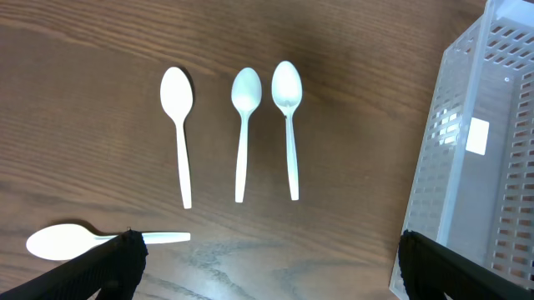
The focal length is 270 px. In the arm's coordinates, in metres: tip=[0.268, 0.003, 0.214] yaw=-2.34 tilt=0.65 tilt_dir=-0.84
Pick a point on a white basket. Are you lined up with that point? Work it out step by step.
White basket: at (470, 209)
Spot straight below the gripper: (256, 216)
Error right in the picture ≈ 0.259 m
Error up in the picture ≈ 0.010 m
Picture right, in the arm's axes = (cos(yaw), sin(yaw)) = (cos(-2.34), sin(-2.34)) = (-0.696, -0.718)
Picture up, in the arm's axes = (-sin(yaw), cos(yaw)) = (0.718, -0.696)
Move = error right × picture right + error up × picture up = 0.259 × (-0.696, -0.718) + 0.010 × (0.718, -0.696) = (-0.173, -0.193) m
New position = tip + move = (0.268, 0.003) + (-0.173, -0.193) = (0.095, -0.190) m
Length of the move = √((-0.173)² + (-0.193)²) = 0.259 m
Lined up (within 0.02 m)? 0.259 ≥ 0.02, so no
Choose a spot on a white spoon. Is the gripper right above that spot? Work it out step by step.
White spoon: at (63, 241)
Spot straight below the gripper: (256, 216)
Error right in the picture ≈ -0.215 m
Error up in the picture ≈ -0.031 m
Picture right, in the arm's axes = (cos(yaw), sin(yaw)) = (cos(-2.34), sin(-2.34)) = (-0.696, -0.718)
Picture up, in the arm's axes = (-sin(yaw), cos(yaw)) = (0.718, -0.696)
Move = error right × picture right + error up × picture up = -0.215 × (-0.696, -0.718) + (-0.031) × (0.718, -0.696) = (0.127, 0.176) m
New position = tip + move = (0.268, 0.003) + (0.127, 0.176) = (0.395, 0.179) m
Length of the move = √(0.127² + 0.176²) = 0.217 m
Lined up (within 0.02 m)? 0.217 ≥ 0.02, so no
